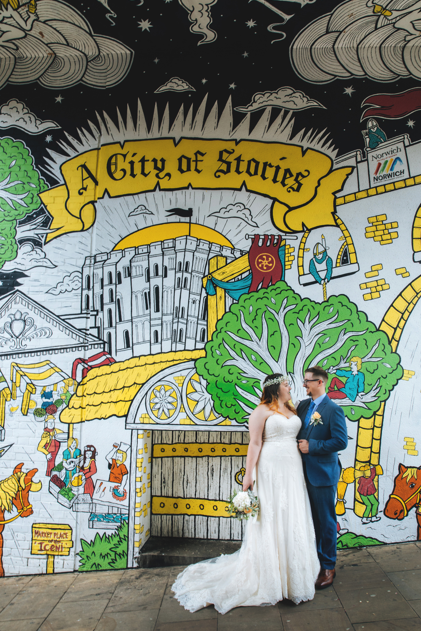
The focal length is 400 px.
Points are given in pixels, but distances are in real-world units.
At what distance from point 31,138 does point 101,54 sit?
121cm

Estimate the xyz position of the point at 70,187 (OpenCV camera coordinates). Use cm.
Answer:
(-157, -144, 446)

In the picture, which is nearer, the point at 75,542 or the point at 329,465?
the point at 329,465

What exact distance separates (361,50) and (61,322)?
4400mm

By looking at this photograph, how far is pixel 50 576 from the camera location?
12.9 ft

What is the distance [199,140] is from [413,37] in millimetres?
2493

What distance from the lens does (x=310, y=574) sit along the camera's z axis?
3032 millimetres

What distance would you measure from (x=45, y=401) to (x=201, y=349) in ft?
5.73

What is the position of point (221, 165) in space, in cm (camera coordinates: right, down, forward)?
(12, -165, 440)

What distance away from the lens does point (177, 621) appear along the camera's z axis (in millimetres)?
2930

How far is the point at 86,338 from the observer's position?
13.9ft

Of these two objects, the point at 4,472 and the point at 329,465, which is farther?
the point at 4,472

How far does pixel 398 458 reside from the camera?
4.00 meters

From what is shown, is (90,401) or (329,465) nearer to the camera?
(329,465)

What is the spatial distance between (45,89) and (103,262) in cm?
212

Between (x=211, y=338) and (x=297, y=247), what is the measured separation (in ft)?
4.35

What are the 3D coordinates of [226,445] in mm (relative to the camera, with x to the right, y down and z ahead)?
(181, 1449, 4391)

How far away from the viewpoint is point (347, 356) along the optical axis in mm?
4086

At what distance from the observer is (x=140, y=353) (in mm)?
4206

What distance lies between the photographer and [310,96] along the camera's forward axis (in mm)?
4387

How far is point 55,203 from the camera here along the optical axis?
445cm
